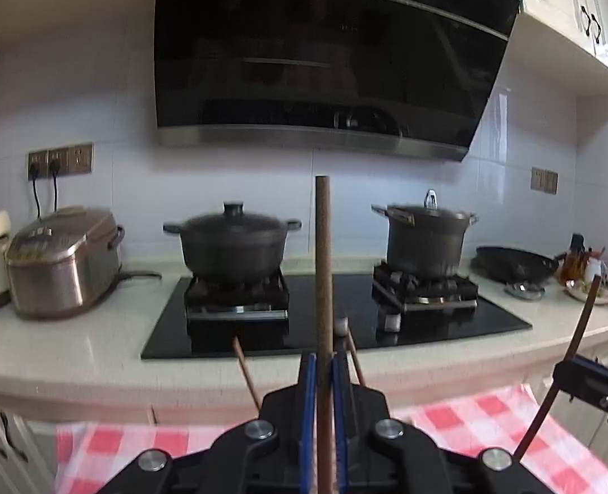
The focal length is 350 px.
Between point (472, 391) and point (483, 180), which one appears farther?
point (483, 180)

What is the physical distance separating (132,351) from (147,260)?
50.8 cm

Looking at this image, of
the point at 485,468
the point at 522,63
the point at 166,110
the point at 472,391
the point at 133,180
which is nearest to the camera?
the point at 485,468

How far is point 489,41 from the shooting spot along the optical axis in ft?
2.36

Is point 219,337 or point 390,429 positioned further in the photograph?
point 219,337

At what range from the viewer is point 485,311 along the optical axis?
729 millimetres

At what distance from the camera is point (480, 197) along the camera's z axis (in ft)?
3.74

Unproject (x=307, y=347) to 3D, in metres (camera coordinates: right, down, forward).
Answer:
(0.005, 0.170, 0.573)

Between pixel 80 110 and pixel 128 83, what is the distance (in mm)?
176

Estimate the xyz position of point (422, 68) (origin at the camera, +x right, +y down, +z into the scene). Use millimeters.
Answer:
(300, -476, 786)

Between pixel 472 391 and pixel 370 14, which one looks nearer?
pixel 472 391

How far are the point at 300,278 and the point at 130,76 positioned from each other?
0.80 m

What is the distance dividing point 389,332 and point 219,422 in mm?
353

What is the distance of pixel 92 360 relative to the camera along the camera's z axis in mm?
483

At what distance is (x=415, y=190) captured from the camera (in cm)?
109.2

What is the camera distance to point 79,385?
416mm

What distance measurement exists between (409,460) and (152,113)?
3.467 feet

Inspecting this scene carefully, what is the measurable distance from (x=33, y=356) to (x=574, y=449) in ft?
3.13

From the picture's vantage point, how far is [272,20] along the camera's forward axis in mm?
670

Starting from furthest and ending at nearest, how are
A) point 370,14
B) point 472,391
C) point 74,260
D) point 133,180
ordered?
1. point 133,180
2. point 370,14
3. point 74,260
4. point 472,391

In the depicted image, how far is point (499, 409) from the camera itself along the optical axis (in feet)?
1.67

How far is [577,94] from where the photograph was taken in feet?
3.63

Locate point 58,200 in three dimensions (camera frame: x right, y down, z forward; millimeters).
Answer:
(-775, -165, 889)
